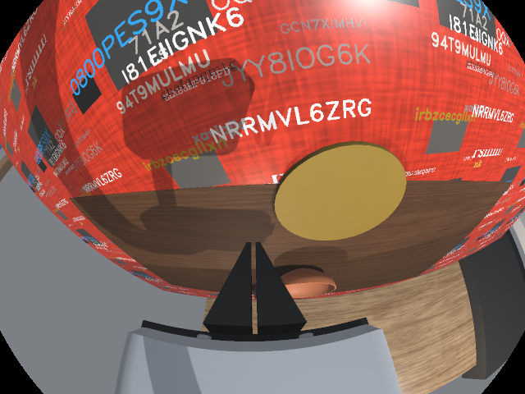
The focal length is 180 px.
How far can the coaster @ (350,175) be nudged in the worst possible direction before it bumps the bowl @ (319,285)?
6 cm
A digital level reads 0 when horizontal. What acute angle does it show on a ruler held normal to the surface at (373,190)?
90°
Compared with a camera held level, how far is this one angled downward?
42°
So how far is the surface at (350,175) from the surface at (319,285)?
20 cm
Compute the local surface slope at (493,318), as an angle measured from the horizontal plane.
90°
